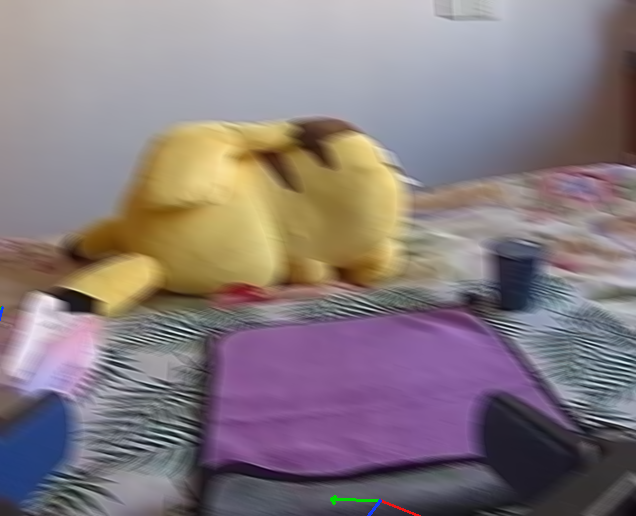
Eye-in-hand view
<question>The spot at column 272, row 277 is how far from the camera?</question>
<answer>82.2 cm</answer>
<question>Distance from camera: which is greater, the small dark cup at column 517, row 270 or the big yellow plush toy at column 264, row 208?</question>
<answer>The big yellow plush toy</answer>
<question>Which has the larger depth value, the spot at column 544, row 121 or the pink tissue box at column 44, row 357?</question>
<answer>The spot at column 544, row 121</answer>
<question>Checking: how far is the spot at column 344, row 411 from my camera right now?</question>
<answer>49.7 cm</answer>
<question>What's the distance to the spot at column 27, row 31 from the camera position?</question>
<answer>163.6 cm</answer>
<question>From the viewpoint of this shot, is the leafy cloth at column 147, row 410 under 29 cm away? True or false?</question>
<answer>False</answer>
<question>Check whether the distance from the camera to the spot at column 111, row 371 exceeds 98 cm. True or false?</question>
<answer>False</answer>
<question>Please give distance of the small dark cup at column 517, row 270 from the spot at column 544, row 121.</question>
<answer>144.1 cm</answer>
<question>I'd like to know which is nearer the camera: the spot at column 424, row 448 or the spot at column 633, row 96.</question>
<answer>The spot at column 424, row 448</answer>
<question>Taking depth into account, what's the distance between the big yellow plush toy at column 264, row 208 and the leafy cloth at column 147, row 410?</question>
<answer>37.2 cm</answer>
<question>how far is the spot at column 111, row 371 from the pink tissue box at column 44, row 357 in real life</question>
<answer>10.1 cm</answer>
